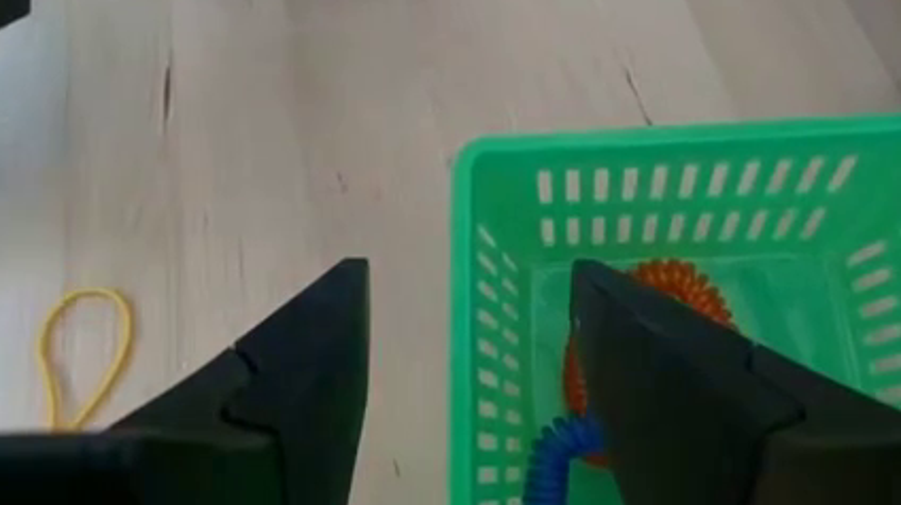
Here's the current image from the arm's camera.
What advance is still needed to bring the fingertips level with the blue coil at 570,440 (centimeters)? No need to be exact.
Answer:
approx. 4 cm
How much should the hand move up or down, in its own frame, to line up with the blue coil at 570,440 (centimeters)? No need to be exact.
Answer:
down by 6 cm
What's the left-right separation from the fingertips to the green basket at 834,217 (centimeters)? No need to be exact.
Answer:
right by 10 cm
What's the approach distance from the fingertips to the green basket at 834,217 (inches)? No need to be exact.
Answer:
approx. 3 in
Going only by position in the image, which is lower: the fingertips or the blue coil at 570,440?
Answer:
the blue coil at 570,440
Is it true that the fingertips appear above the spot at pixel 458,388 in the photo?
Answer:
yes
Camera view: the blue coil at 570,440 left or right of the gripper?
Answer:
right
